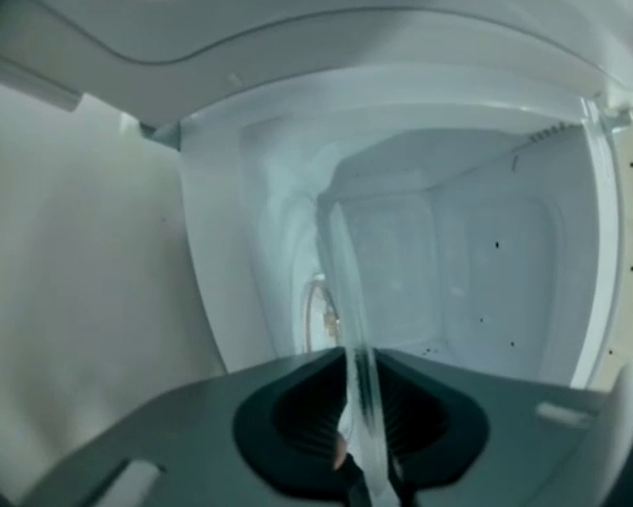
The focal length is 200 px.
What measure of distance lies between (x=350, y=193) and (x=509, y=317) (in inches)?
10.95

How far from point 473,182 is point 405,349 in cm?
30.0

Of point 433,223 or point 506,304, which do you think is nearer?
point 506,304

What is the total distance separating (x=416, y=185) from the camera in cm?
27.4

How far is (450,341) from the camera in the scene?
0.274 meters

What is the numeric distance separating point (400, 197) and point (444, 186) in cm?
7.7

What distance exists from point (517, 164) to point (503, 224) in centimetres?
7.2

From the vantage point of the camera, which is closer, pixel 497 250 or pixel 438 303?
pixel 497 250

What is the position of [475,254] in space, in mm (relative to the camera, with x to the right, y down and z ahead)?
(206, 1, 208)

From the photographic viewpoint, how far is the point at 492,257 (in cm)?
17.7

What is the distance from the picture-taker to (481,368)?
0.624 ft

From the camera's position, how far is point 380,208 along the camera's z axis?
318 millimetres

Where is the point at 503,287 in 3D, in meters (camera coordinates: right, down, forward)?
(0.210, 0.039, 0.162)

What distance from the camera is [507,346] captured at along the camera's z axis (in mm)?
152

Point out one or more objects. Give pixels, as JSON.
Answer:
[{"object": "plate", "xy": [349, 307]}]

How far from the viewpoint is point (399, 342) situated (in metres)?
0.329

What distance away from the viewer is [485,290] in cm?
19.4
